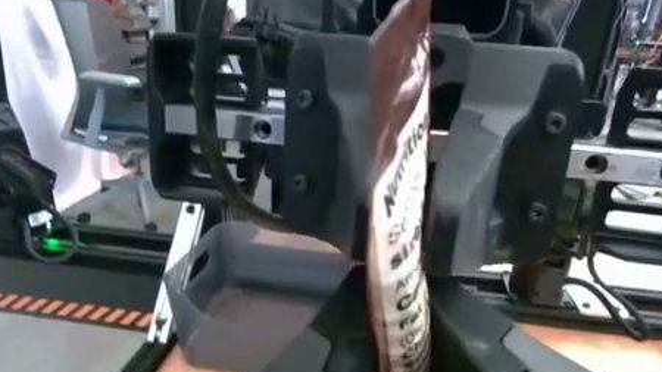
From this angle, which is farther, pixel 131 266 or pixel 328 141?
pixel 131 266

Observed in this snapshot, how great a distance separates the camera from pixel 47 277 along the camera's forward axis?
21.29 inches

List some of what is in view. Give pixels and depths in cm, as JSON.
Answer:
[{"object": "brown packet", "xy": [403, 227], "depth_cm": 7.6}]

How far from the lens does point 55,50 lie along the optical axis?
8.203ft

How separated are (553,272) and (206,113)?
0.435 metres

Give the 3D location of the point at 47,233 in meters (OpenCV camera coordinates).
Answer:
(-0.340, 0.057, 0.580)

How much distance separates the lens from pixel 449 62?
0.141m

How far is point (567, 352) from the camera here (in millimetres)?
455

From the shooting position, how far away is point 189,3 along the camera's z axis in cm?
45.0

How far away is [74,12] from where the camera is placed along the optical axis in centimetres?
249.7

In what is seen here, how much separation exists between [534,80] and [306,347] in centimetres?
9.4

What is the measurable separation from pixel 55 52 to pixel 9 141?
7.555 feet

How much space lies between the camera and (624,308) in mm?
493

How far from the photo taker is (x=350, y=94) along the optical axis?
0.131 metres

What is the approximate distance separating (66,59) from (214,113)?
9.271 ft

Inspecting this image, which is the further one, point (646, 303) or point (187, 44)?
point (646, 303)

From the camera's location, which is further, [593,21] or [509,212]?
[593,21]

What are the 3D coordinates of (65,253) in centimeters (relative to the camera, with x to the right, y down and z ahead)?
(-31.1, 8.0, 56.5)
